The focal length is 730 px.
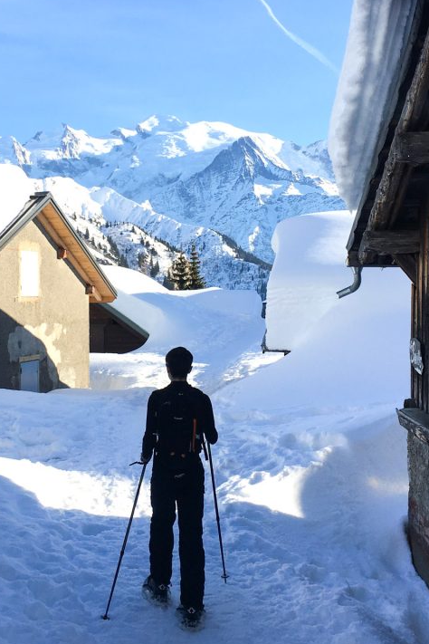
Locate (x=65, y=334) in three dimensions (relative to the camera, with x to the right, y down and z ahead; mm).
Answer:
(-4188, 346, 20352)

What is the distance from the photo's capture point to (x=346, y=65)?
5.12 metres

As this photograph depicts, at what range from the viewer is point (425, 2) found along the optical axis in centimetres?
460

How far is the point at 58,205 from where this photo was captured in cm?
1934

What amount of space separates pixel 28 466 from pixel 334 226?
21565 millimetres

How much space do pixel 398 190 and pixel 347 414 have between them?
688 cm

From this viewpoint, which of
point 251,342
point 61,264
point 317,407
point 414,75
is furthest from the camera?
point 251,342

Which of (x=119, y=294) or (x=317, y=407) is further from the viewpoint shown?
(x=119, y=294)

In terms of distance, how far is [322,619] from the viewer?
6.04 m

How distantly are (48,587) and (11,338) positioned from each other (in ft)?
41.1

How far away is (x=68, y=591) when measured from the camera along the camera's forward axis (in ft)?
20.5

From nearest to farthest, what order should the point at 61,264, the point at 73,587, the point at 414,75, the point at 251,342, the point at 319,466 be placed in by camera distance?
the point at 414,75 < the point at 73,587 < the point at 319,466 < the point at 61,264 < the point at 251,342

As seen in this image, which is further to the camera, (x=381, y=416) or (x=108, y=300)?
(x=108, y=300)

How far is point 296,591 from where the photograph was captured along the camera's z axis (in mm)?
6605

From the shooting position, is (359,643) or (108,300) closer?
(359,643)

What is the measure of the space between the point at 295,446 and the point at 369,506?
252cm

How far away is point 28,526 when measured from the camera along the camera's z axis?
760 cm

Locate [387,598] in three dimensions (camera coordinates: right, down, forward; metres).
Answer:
(1.47, 2.33, 6.58)

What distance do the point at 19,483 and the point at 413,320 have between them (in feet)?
16.7

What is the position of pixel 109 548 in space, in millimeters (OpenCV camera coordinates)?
(-1062, 2243, 7490)

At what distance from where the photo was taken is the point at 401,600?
258 inches

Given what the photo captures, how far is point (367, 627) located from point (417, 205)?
3611 millimetres

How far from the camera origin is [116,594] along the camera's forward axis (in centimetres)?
634
